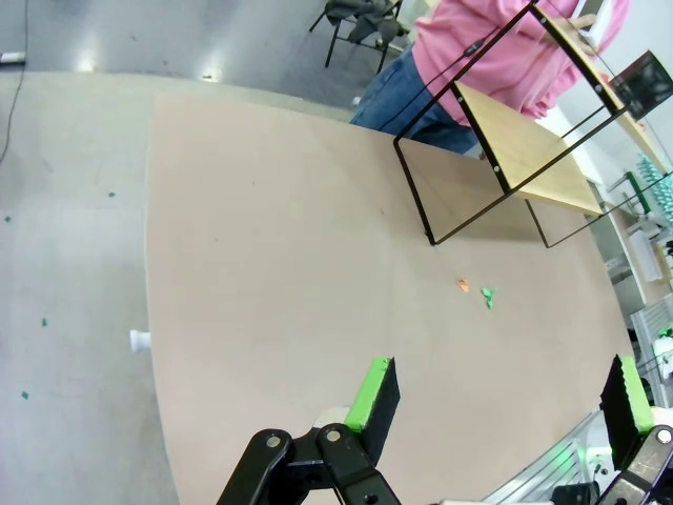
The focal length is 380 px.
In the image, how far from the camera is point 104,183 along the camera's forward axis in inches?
48.28

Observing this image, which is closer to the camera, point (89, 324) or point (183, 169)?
point (183, 169)

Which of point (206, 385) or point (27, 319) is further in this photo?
point (27, 319)

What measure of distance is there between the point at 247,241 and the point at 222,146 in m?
0.16

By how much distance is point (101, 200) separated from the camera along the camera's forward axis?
3.907 ft

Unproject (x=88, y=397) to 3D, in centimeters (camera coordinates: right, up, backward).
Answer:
(-75.6, -36.9, -90.6)

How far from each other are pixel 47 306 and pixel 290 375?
3.260 ft

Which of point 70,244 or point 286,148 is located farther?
point 70,244

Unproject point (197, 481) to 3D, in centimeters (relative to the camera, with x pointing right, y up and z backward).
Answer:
(-13.3, -18.9, -29.1)

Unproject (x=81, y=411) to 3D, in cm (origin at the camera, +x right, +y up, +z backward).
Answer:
(-76.9, -40.8, -87.3)

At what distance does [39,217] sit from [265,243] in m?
1.08

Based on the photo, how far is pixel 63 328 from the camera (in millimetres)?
935

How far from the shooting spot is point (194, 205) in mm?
439

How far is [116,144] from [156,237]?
1296mm

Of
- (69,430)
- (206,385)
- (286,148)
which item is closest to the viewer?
(206,385)

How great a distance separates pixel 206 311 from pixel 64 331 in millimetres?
906

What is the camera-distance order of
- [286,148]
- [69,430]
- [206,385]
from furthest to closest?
[69,430] > [286,148] > [206,385]

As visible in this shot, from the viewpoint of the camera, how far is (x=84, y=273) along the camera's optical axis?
105.2 centimetres

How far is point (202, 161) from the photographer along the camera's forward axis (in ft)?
1.57

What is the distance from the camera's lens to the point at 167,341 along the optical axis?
340 mm

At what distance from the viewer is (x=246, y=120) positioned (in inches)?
22.55

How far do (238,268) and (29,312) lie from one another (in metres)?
0.94

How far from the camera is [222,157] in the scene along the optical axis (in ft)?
1.66
